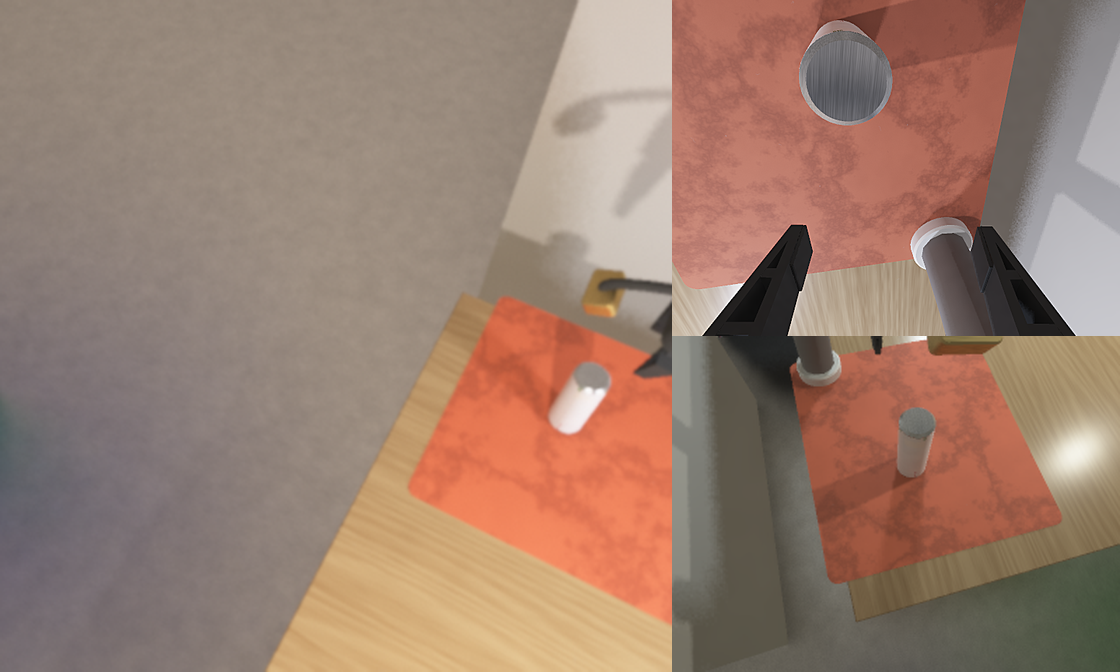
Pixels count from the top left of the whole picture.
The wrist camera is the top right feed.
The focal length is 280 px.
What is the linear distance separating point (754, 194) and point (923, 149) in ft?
0.675

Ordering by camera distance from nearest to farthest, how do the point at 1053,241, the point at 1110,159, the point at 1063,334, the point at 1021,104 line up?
the point at 1063,334
the point at 1110,159
the point at 1053,241
the point at 1021,104

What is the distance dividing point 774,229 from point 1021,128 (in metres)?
0.741

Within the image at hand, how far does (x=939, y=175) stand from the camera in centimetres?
36.9

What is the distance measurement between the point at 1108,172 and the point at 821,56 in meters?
0.634

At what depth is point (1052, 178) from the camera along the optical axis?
28.88 inches

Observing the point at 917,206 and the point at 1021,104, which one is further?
the point at 1021,104

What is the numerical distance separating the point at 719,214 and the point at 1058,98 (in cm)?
73.2

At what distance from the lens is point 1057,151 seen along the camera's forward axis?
708 millimetres

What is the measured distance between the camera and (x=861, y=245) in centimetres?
40.3

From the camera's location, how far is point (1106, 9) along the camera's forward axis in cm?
54.9

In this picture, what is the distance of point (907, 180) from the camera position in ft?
1.193

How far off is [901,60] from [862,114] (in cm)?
14.4

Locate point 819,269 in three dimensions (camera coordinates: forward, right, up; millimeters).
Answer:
(411, -110, -147)

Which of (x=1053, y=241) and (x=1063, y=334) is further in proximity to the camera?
(x=1053, y=241)

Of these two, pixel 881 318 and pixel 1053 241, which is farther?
pixel 1053 241

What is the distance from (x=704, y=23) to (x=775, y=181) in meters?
0.165

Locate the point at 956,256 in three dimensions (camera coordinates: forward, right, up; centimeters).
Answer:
(35.8, 7.5, -11.1)

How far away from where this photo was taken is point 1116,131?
54.9 cm

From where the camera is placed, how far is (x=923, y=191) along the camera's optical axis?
377 millimetres

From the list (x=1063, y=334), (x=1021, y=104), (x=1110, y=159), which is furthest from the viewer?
(x=1021, y=104)

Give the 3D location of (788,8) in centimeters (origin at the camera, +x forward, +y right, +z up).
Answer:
(25.0, -9.4, 14.0)

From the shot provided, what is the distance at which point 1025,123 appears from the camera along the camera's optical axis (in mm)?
821
